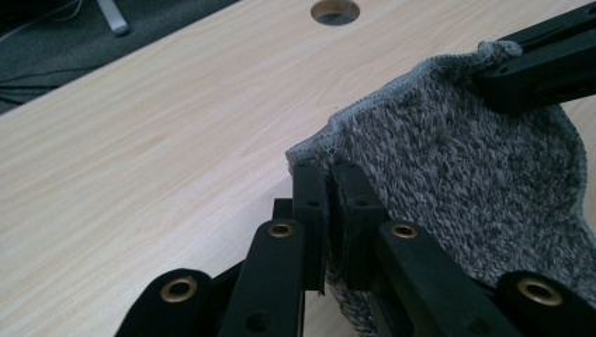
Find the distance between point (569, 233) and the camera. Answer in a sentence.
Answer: Point (569, 233) lies at roughly 14.4 cm from the camera.
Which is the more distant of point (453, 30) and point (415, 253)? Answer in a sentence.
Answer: When point (453, 30) and point (415, 253) are compared by camera distance, the farther is point (453, 30).
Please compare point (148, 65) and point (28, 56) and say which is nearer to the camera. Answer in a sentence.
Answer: Looking at point (148, 65) and point (28, 56), the camera sits closer to point (148, 65).
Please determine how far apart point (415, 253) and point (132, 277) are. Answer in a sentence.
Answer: The 3D distance between point (415, 253) and point (132, 277) comes to 17.9 cm.
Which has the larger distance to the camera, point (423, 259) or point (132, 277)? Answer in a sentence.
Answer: Between point (423, 259) and point (132, 277), the greater distance from the camera belongs to point (132, 277).
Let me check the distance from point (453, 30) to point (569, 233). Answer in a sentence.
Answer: The segment joining point (453, 30) and point (569, 233) has a length of 21.4 cm.
